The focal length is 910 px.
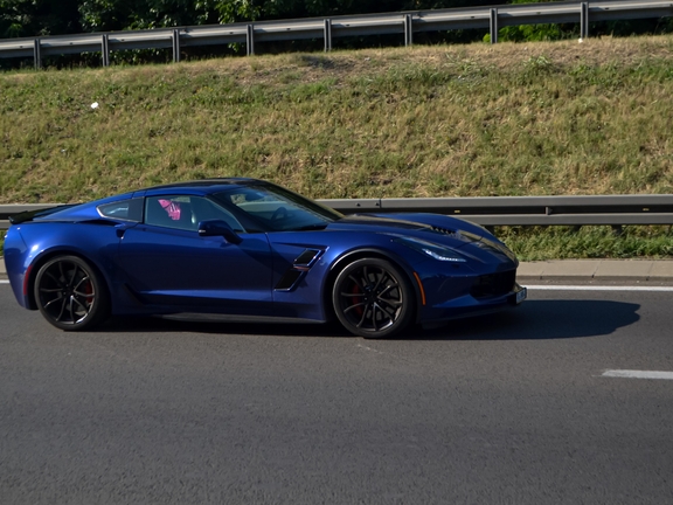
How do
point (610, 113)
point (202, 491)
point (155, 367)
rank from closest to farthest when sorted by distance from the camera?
1. point (202, 491)
2. point (155, 367)
3. point (610, 113)

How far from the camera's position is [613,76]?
15.7 metres

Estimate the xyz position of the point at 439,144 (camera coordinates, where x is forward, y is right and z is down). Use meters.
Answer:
(14.87, 1.69, -1.77)

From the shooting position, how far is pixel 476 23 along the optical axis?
1850 centimetres

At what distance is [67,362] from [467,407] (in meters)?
3.15

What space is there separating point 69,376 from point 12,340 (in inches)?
58.0

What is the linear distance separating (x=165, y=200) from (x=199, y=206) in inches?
13.3

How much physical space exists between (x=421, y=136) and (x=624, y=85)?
3620mm

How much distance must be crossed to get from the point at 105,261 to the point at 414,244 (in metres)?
2.59

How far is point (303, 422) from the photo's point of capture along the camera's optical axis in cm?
523

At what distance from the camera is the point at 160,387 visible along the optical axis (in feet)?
19.9

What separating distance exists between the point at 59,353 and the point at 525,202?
5.93m

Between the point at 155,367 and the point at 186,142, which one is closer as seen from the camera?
the point at 155,367

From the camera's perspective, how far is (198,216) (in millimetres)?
7414

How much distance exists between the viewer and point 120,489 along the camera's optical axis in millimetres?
4385

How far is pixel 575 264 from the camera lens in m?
9.76

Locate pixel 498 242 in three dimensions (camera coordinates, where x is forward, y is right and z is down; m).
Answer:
(7.44, 1.33, -0.08)

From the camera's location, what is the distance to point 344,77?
17.5 metres

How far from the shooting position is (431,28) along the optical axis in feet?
61.8

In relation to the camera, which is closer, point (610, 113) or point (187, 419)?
point (187, 419)

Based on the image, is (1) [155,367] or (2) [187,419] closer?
(2) [187,419]

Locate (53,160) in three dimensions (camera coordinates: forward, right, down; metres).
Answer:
(16.60, -5.15, -1.67)

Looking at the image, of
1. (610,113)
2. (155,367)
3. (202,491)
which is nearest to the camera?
(202,491)
